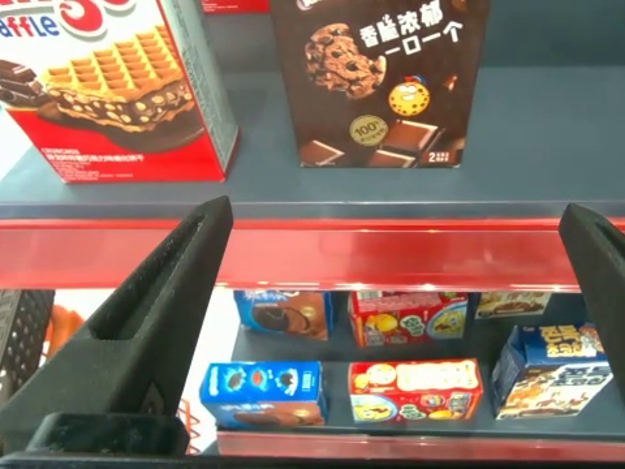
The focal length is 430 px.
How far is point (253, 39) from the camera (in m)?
0.332
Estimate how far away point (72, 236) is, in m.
0.220
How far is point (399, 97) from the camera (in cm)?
20.1
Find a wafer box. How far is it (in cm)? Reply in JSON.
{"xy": [551, 371], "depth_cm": 43.5}
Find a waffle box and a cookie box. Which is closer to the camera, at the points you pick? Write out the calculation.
Waffle box: at (380, 57), depth ≈ 18.7 cm
Cookie box: at (401, 390), depth ≈ 47.8 cm
Compare the depths: 18.7 < 47.8
Closer: waffle box
